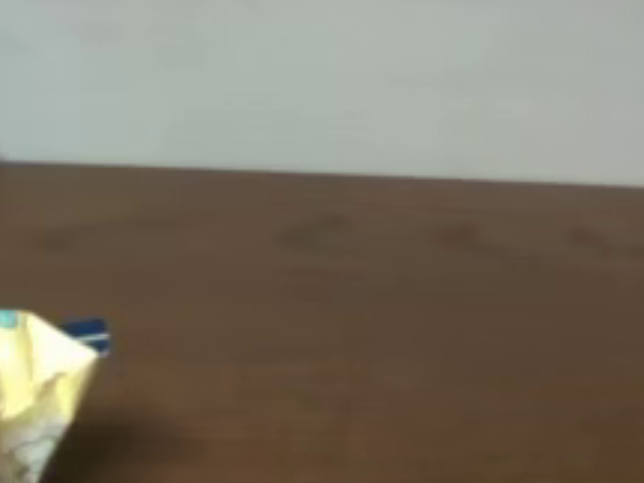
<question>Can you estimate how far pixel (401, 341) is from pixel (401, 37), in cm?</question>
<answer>Estimated: 21.4 centimetres.</answer>
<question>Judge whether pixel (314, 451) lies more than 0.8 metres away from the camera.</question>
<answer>No.</answer>
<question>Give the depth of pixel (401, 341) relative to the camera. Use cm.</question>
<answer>I'd estimate 44.6 centimetres.</answer>
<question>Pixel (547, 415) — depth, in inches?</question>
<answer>It's roughly 15.8 inches from the lens.</answer>
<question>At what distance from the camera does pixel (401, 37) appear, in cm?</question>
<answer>Approximately 58.2 centimetres.</answer>
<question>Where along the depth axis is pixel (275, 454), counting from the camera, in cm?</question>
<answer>Somewhere near 36.9 centimetres.</answer>
